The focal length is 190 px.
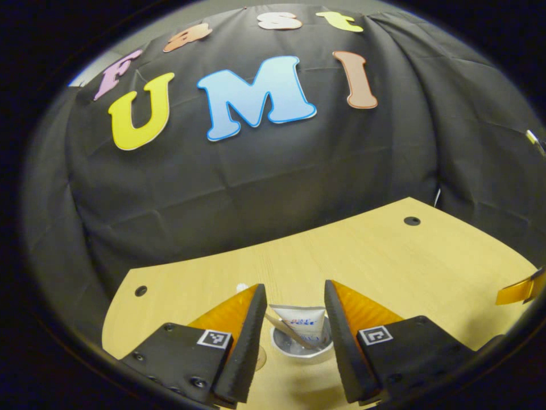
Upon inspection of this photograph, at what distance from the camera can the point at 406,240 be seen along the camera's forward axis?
13.78 inches

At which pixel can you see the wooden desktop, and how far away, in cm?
[383, 256], 33.5 cm

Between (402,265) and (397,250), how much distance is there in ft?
0.173

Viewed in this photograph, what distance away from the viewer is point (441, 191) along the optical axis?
595mm

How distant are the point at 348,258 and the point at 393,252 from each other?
11.1cm

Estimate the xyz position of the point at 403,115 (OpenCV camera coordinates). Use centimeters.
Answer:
(56.0, -45.6, 54.1)

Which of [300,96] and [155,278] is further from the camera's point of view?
[300,96]

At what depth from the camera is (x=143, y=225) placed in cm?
57.1

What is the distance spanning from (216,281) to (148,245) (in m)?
0.421

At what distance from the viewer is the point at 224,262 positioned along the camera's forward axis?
18.75 inches

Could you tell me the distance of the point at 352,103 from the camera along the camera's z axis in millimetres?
524

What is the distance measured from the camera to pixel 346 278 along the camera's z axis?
0.318 meters

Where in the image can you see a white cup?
[298, 349]

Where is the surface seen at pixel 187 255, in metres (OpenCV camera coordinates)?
(-0.348, 0.229, 0.643)

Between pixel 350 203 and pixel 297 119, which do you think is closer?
pixel 297 119

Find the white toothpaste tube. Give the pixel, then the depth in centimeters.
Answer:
(301, 323), 12.1 centimeters

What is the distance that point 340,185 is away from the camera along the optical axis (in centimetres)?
61.6

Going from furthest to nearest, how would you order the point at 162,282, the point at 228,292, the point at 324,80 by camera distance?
1. the point at 324,80
2. the point at 162,282
3. the point at 228,292

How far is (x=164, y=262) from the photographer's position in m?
0.630

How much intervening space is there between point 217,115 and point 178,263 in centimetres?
56.8
